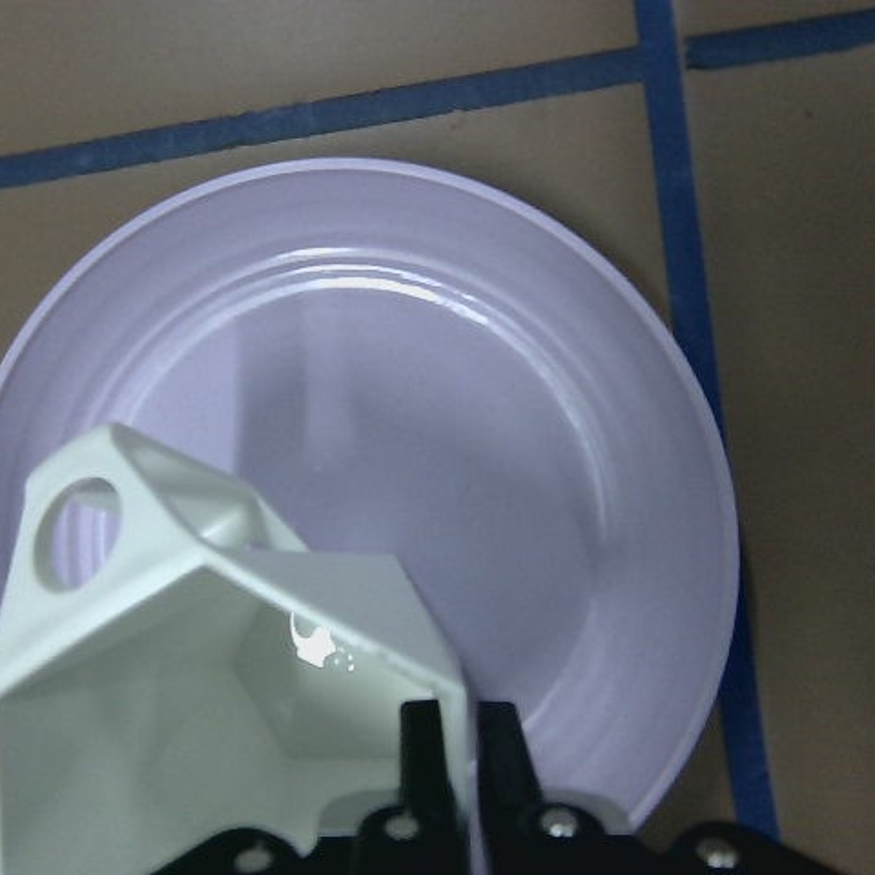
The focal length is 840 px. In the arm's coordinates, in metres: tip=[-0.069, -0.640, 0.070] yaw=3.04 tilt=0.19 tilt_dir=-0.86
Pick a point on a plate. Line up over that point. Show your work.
Plate: pixel (374, 338)
Going straight down, the gripper lands at: (483, 663)
Gap right in the image: about -0.028 m
Gap up in the image: about 0.088 m
Image right, in the arm's axes = (cos(yaw), sin(yaw)) = (cos(3.04), sin(3.04)) = (-0.995, 0.101)
Image up, in the arm's axes = (-sin(yaw), cos(yaw)) = (-0.101, -0.995)
Move = gap right * image right + gap up * image up = -0.028 * (-0.995, 0.101) + 0.088 * (-0.101, -0.995) = (0.019, -0.090) m
Target = tip + move = (-0.069, -0.640) + (0.019, -0.090) = (-0.050, -0.730) m
Length of the move = sqrt(0.019^2 + (-0.090)^2) = 0.092 m
Lined up before the move (within 0.02 m)? 0.092 >= 0.02, so no
